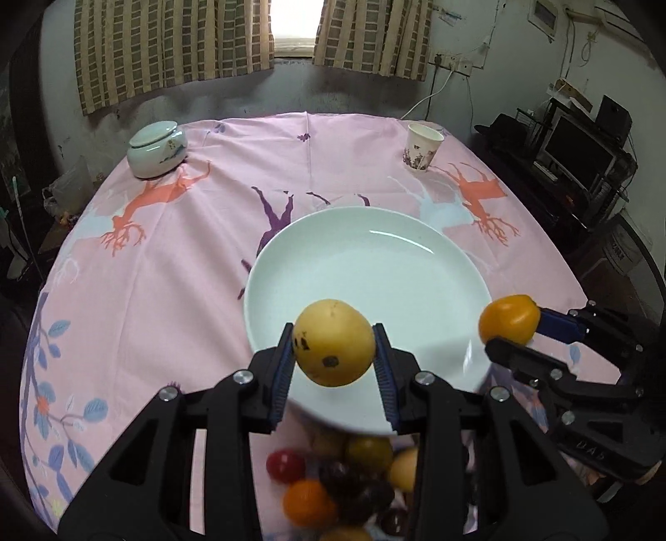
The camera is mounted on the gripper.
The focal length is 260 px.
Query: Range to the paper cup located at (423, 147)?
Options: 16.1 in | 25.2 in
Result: 16.1 in
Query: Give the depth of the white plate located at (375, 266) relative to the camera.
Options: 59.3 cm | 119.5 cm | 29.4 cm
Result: 29.4 cm
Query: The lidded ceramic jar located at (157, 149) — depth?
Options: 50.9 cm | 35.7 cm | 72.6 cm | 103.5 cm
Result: 35.7 cm
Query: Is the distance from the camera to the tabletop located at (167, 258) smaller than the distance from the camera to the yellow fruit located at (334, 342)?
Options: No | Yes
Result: No
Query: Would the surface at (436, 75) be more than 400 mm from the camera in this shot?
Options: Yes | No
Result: Yes
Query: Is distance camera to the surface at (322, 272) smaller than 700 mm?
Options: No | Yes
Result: Yes
